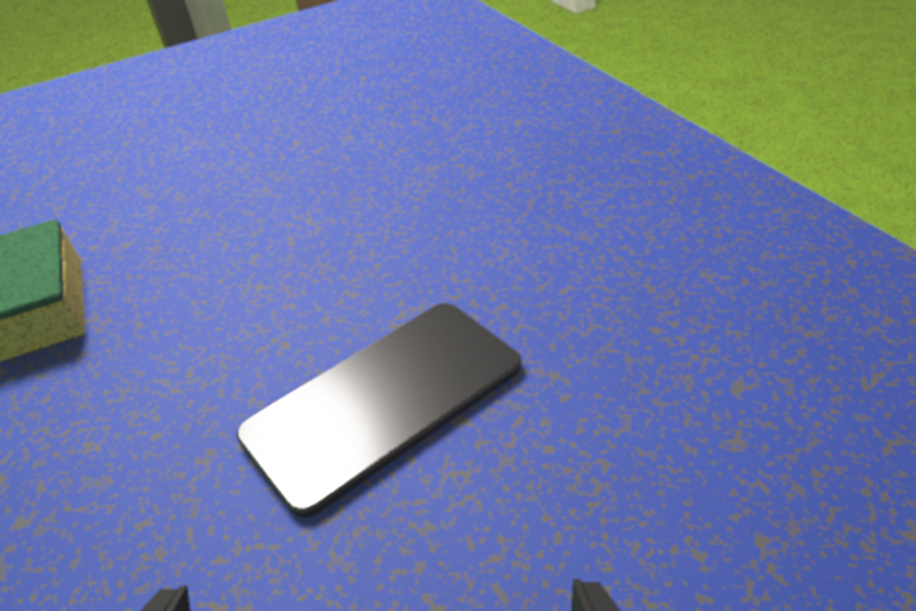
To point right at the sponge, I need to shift 22.9 cm left and 3.4 cm up.
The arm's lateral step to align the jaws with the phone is 1.3 cm left.
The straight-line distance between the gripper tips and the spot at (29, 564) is 23.5 cm.
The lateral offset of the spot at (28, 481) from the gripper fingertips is 19.4 cm left.
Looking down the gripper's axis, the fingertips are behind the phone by 19.0 cm.
